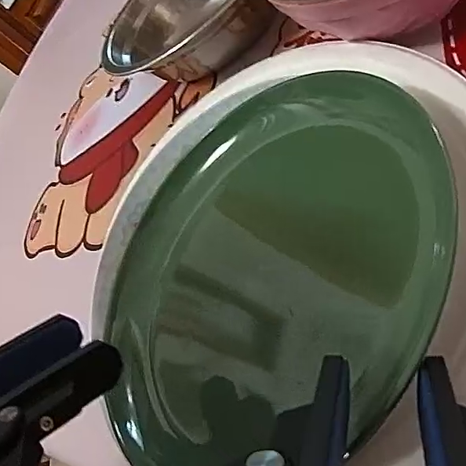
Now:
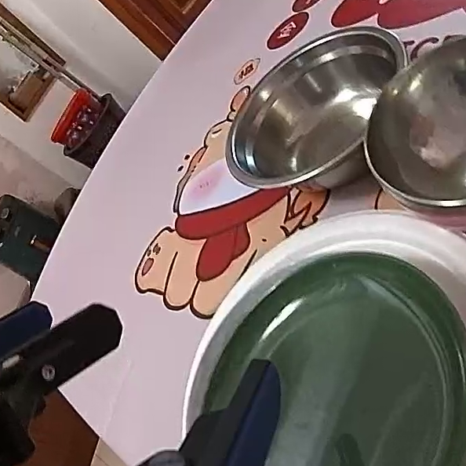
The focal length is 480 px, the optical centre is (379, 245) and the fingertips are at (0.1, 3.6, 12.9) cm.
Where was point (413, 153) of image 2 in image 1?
out of view
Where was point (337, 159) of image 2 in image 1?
[223, 10]
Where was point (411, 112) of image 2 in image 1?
out of view
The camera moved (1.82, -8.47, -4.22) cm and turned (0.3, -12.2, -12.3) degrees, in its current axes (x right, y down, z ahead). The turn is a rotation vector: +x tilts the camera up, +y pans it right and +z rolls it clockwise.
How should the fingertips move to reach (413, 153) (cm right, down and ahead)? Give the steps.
Same point in image 1: out of view, so can't triangulate
Estimated depth ~ 26.1 cm
Right of the camera = (x - centre x) * depth / focal length = (413 - 379) * 26.1 / 480 = 1.8 cm
Down from the camera = (y - centre y) * depth / focal length = (153 - 245) * 26.1 / 480 = -5.0 cm
From the fingertips = (right, down, depth) - fingertips = (1.8, -5.0, 26.1) - (0.1, 3.6, 12.9) = (1.7, -8.6, 13.2) cm
Between the fingers? no
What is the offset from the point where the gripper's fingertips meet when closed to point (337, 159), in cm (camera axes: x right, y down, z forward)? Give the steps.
Same point in image 1: (223, 10)
Lens distortion: too large to triangulate
Estimated depth ~ 28.2 cm
Right of the camera = (x - centre x) * depth / focal length = (337 - 379) * 28.2 / 480 = -2.5 cm
Down from the camera = (y - centre y) * depth / focal length = (159 - 245) * 28.2 / 480 = -5.1 cm
From the fingertips = (right, down, depth) - fingertips = (-2.5, -5.1, 28.2) - (0.1, 3.6, 12.9) = (-2.6, -8.7, 15.3) cm
Between the fingers? no
